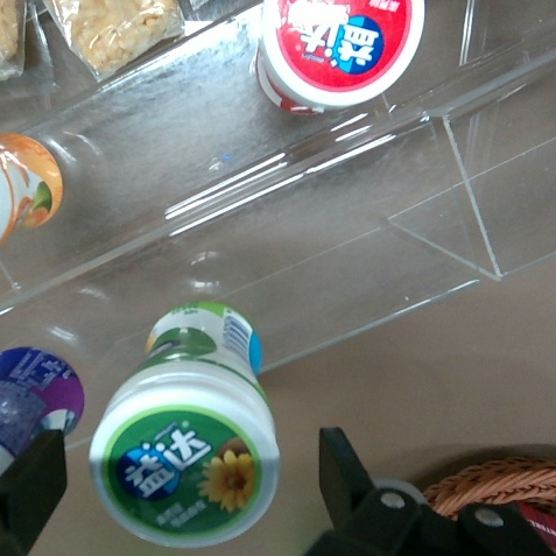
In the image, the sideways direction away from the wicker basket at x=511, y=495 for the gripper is left.
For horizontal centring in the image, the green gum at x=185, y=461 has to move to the right.
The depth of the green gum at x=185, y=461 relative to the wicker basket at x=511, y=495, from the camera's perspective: closer.
